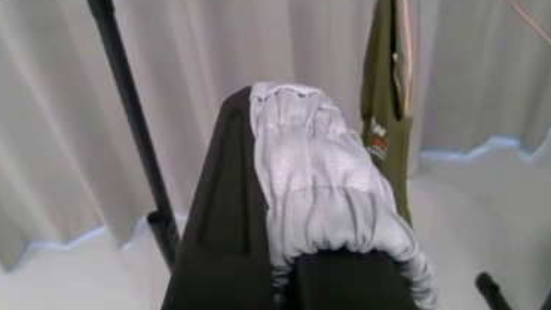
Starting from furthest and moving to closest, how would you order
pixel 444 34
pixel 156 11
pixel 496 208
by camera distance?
pixel 496 208
pixel 444 34
pixel 156 11

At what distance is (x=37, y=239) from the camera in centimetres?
158.9

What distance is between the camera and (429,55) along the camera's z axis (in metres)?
1.35

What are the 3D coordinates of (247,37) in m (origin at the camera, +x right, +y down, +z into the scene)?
(-0.072, -0.305, 1.243)

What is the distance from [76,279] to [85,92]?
2.039ft

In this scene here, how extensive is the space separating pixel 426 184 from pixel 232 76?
77.9 centimetres

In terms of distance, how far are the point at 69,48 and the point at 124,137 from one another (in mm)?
326

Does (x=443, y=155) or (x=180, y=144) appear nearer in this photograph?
(x=180, y=144)

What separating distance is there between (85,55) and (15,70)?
0.18 metres

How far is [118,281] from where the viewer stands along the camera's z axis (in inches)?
58.32

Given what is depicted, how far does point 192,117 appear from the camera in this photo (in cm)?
138.9

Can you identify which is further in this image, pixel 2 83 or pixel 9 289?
pixel 9 289

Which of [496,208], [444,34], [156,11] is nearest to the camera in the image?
[156,11]

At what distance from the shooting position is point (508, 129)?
1.73 meters

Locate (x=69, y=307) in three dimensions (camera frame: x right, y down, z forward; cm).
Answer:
(-61.8, 46.0, 142.3)

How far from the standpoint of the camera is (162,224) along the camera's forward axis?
0.65 meters

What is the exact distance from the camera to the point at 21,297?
1.45m

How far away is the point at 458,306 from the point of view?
137.3cm

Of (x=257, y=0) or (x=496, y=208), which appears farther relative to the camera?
(x=496, y=208)

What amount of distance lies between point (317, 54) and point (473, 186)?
72.1 cm

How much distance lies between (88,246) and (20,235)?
229mm

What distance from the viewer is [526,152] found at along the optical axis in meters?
1.75

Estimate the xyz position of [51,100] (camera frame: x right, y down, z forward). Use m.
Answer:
(-0.579, -0.141, 1.193)
